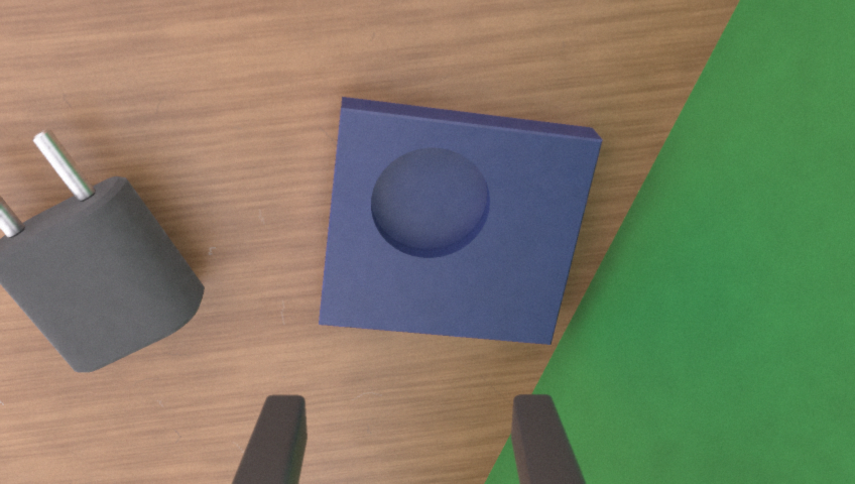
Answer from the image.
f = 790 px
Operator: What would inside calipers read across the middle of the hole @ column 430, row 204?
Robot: 1.1 inches.
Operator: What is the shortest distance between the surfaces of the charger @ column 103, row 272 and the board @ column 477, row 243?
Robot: 1.1 inches.
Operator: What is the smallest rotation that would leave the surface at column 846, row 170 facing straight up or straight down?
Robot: 90°.
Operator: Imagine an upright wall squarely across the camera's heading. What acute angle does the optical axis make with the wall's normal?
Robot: 64°.
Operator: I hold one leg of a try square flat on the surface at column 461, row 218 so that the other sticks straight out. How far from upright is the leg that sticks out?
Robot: 0°.
